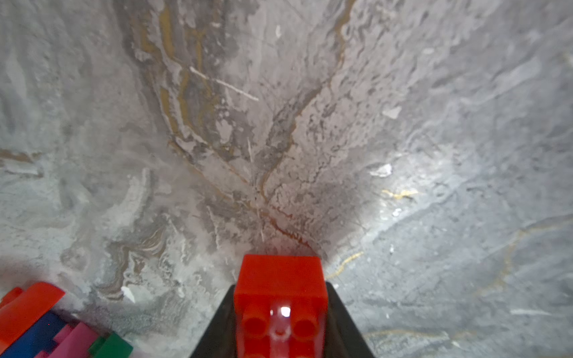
Operator: I want the one farther from the camera, point <91, 167> or point <380, 162>.
Robot: point <91, 167>
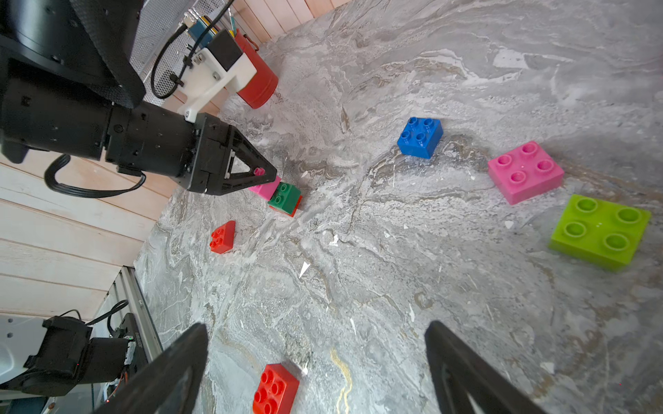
Operator: I want the one farther from the camera, point <205, 304> or point <82, 395>.
Robot: point <82, 395>
